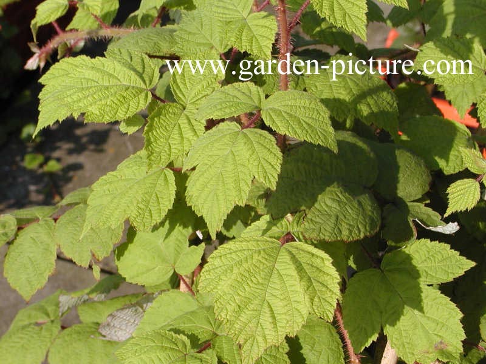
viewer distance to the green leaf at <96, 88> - 0.578 metres.
